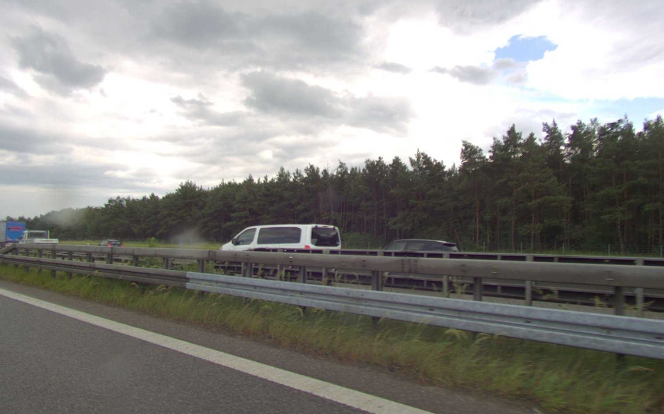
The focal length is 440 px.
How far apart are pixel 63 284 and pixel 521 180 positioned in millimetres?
42527

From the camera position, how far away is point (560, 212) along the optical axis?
164ft

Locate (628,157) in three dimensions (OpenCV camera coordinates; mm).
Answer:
(28176, -4532, 44323)

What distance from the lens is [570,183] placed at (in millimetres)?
47580

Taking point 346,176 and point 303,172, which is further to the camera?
point 303,172

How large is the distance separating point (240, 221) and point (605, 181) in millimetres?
53471

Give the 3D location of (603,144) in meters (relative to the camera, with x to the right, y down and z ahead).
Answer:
(28.91, -6.41, 49.66)

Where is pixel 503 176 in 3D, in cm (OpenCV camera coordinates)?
(1830, -308, 4902)

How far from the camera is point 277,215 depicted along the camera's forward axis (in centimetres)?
6682

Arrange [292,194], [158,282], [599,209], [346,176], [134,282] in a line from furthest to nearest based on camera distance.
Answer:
[292,194] → [346,176] → [599,209] → [134,282] → [158,282]

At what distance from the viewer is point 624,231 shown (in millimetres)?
44165

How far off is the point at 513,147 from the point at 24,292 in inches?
1857

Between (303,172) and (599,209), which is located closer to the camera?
(599,209)

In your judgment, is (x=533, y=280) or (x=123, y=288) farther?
(x=123, y=288)

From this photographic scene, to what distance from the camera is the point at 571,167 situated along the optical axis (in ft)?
178

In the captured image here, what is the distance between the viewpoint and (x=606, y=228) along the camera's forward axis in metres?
47.2

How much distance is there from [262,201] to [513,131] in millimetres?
38195

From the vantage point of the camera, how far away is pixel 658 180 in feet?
136

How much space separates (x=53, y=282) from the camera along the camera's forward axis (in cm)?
1162

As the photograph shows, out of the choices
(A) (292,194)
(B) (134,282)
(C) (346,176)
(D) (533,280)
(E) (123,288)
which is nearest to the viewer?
(D) (533,280)

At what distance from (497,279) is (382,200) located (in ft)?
175

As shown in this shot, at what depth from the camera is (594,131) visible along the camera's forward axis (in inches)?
2129

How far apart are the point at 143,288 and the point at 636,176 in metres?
46.6
